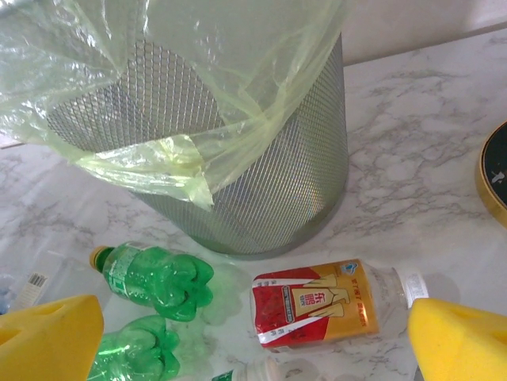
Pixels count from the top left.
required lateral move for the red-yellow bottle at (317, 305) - Right.
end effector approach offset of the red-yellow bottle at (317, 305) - 10.5 cm.
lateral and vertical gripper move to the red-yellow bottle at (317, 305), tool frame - 4.6 cm to the right, 10.0 cm down.
